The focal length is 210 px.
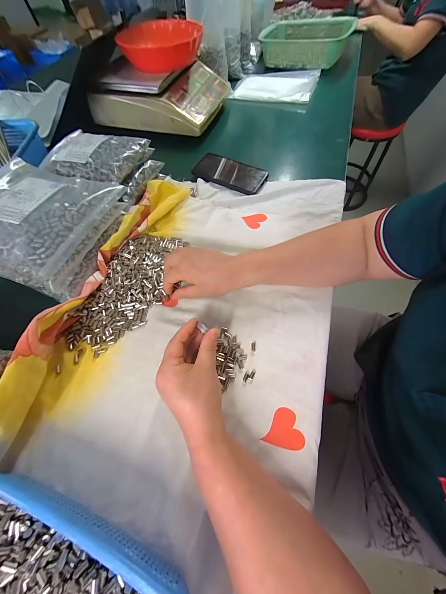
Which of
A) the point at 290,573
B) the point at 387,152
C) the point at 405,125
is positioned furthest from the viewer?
the point at 387,152

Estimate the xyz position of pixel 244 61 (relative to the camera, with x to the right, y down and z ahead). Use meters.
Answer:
(0.078, -0.846, 0.767)

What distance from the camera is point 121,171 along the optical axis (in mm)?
375

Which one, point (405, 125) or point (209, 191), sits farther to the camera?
point (405, 125)

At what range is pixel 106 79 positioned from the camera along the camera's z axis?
0.512 m

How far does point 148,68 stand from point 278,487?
0.863m

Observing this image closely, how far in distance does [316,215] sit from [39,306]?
1.921 feet

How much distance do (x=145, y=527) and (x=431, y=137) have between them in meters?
1.919

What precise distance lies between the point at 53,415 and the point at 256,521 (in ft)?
0.860

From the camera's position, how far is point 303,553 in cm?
16.6

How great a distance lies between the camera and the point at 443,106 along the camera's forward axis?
104.6 centimetres

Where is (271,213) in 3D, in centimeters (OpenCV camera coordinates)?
(9.7, -16.6, 42.2)

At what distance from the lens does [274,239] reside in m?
0.389

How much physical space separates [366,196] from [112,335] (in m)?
1.719

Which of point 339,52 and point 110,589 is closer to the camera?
point 110,589

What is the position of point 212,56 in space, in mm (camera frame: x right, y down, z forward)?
(-31, -714, 634)

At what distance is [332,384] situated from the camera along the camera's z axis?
0.456 m

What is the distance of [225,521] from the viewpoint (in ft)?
0.587

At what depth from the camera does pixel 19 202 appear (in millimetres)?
299

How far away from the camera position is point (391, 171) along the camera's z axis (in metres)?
1.288

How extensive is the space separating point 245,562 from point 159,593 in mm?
64

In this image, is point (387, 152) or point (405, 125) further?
point (387, 152)

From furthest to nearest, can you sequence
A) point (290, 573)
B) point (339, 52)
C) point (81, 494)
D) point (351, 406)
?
point (339, 52)
point (351, 406)
point (81, 494)
point (290, 573)
